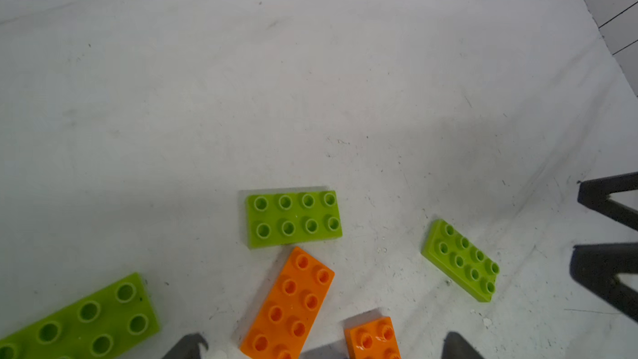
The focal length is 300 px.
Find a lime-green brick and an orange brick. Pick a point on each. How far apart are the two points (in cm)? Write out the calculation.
Lime-green brick: pixel (75, 340), depth ≈ 14.4 cm
Orange brick: pixel (280, 328), depth ≈ 17.6 cm
Gap across the image ≈ 9.5 cm
Depth gap = 17.6 − 14.4 = 3.2 cm
Total distance = √(gap across the image² + depth gap²) = √(9.5² + 3.2²) = 10.0 cm
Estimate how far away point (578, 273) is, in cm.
14.3
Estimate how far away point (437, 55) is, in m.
0.325
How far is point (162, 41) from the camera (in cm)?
22.2
